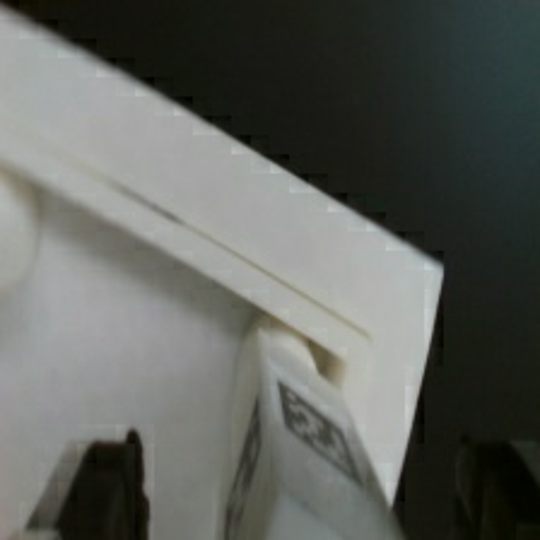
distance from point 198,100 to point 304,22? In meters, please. about 0.045 meters
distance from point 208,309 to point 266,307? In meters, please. about 0.034 meters
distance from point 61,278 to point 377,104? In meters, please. about 0.131 meters
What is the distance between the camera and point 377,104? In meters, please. about 0.154 meters
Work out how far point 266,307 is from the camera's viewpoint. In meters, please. about 0.128 meters
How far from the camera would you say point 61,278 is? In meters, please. about 0.150 meters
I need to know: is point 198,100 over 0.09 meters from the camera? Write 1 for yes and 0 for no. 1
